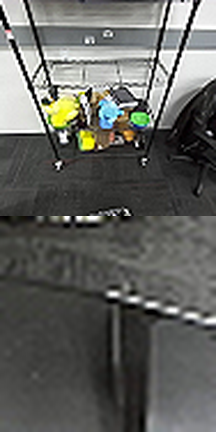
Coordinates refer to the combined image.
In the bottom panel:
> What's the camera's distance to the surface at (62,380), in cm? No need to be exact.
around 51 cm
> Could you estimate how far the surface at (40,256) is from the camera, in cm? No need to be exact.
around 76 cm
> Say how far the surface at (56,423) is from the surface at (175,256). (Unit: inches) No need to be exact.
around 20 in
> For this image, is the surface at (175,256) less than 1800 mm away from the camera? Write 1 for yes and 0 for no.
1
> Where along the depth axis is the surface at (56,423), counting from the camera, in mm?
around 500 mm
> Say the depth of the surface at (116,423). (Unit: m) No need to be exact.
around 0.54 m
